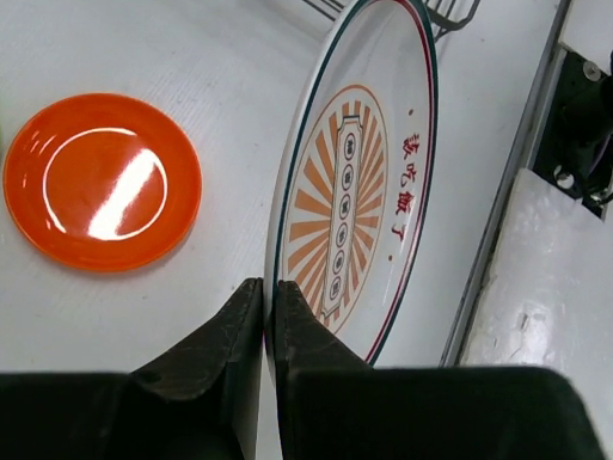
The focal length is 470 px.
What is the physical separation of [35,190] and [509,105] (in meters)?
0.518

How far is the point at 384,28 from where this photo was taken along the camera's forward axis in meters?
0.182

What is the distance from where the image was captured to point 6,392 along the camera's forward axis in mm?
32

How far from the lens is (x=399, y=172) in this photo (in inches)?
9.69

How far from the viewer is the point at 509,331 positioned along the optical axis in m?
0.493

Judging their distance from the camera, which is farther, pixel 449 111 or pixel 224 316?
pixel 449 111

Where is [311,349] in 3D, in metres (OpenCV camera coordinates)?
(0.001, 0.022, 0.088)

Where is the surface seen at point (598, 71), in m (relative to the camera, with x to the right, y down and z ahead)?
(0.384, -0.209, 0.631)

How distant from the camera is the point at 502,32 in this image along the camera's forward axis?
1.953 ft

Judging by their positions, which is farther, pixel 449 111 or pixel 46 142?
pixel 449 111

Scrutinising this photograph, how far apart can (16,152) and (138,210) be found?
10.1cm

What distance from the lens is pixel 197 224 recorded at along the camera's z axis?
40.4 cm

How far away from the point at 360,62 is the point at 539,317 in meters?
0.436

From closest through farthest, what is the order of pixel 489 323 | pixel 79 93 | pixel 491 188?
pixel 79 93
pixel 489 323
pixel 491 188

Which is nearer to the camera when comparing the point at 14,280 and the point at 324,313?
the point at 324,313

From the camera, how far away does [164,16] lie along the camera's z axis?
1.431 feet

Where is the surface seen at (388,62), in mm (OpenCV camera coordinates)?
(35, -71, 200)

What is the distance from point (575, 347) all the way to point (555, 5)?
45.1 cm

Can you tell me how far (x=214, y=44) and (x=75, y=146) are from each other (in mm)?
166

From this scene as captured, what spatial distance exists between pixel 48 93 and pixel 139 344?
223mm

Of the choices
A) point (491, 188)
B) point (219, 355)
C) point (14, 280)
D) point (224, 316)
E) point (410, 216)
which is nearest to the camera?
point (219, 355)

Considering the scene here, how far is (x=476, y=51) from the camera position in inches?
22.51

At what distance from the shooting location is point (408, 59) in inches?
8.36
